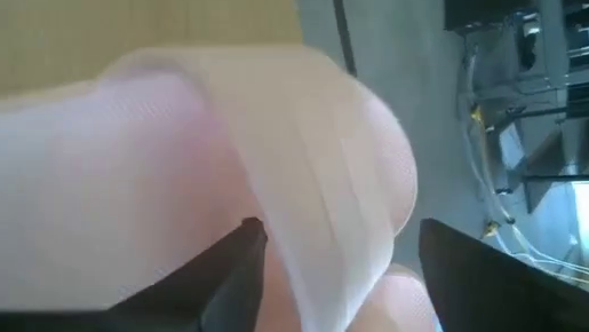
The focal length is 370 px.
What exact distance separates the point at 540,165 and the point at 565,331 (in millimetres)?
3818

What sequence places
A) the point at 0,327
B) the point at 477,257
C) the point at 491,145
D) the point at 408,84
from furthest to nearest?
1. the point at 491,145
2. the point at 408,84
3. the point at 477,257
4. the point at 0,327

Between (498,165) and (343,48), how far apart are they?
1717mm

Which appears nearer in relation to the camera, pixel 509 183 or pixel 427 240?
pixel 427 240

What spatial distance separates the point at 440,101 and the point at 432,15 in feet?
1.781

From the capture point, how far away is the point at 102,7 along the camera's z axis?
256 millimetres

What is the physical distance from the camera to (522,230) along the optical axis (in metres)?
3.142

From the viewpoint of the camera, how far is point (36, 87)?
230 millimetres

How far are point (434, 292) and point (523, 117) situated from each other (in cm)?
329.3

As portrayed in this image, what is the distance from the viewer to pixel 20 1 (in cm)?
22.7

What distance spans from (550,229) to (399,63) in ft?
9.176

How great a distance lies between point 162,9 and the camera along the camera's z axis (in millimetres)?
284

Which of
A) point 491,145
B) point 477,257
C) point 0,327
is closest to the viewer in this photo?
point 0,327

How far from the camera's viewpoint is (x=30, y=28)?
0.752ft

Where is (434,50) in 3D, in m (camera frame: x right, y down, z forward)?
(0.879, -0.723, 2.355)

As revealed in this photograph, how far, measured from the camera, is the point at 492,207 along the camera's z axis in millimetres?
2818

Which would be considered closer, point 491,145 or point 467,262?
point 467,262

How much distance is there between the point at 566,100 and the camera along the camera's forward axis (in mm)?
2728

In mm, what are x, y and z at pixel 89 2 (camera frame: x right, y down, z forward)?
(-136, -108, 251)

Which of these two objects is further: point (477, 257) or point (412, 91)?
point (412, 91)

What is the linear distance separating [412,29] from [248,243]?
2368 mm

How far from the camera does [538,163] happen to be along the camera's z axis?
321.1 cm

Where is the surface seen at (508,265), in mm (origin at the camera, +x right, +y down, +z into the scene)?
(45, 21, 76)
